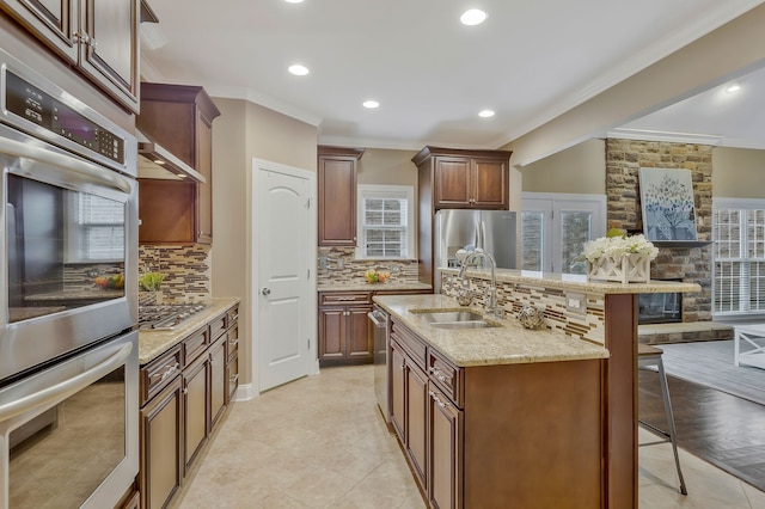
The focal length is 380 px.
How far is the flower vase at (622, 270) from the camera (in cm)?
172.7
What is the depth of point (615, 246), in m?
1.754
